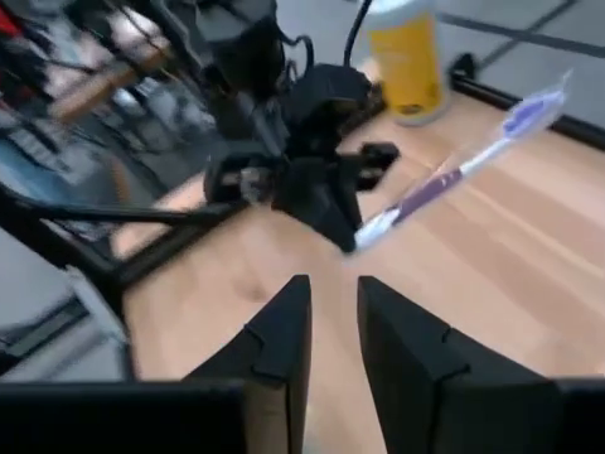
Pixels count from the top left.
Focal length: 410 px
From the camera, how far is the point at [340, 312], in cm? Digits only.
54.0

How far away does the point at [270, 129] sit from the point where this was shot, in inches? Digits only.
13.3

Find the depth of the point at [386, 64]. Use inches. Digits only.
25.2

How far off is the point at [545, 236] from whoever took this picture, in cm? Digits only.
49.3

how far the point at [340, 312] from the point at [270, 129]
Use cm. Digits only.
28.9

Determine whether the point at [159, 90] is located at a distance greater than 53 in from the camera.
Yes

